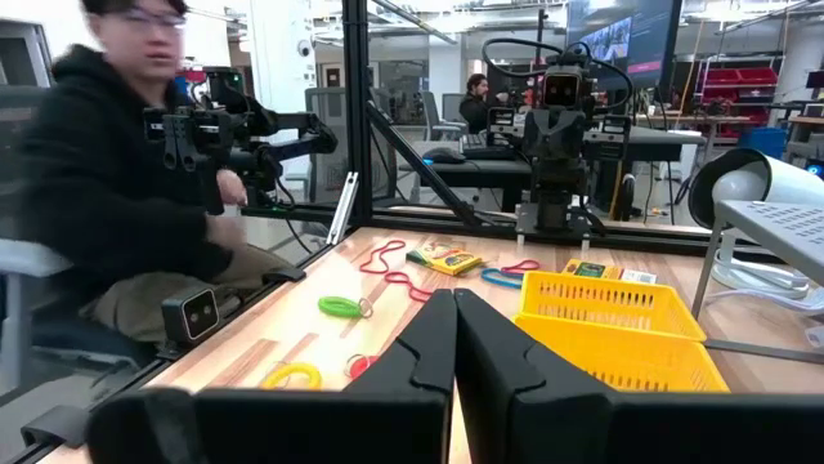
- Tell me whether the jaws would still fall short of the yellow basket at pixel [627, 304] once pushed 700 millimetres along their axis.
- no
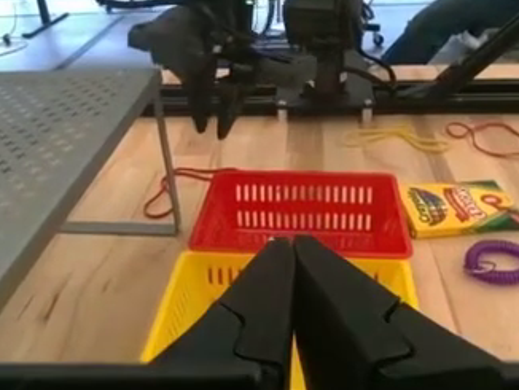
- Tell me whether the jaws would still fall short of the yellow basket at pixel [204, 274] once pushed 400 millimetres along their axis.
- no
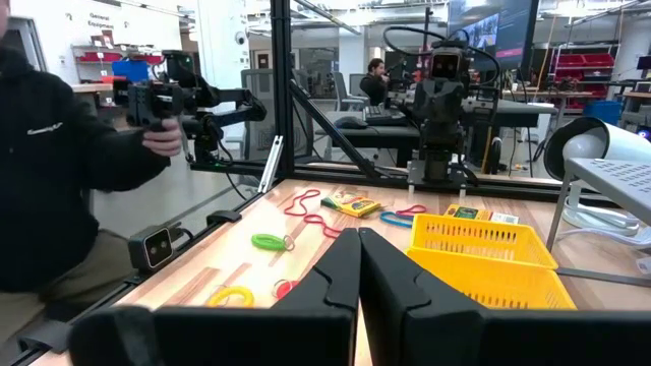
- Tell me whether the jaws would still fall short of the yellow basket at pixel [495, 240] once pushed 460 millimetres along their axis.
- no
